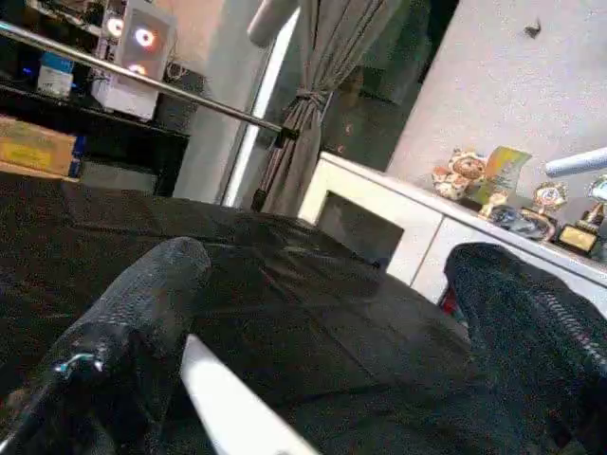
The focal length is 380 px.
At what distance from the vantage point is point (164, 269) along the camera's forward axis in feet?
0.260

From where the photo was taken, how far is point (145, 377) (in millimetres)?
65

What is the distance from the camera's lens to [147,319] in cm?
6.7

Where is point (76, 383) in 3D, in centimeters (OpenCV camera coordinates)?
(-3.4, 2.3, 5.5)

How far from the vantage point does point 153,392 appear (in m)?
0.066

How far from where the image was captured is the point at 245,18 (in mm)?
1237

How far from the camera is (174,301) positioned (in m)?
0.075

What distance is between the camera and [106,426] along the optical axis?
0.060 m

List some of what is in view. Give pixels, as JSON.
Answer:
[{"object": "white tube", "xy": [237, 408]}]

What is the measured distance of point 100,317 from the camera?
65mm

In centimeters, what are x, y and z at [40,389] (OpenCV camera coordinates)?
(-3.8, 2.3, 5.4)
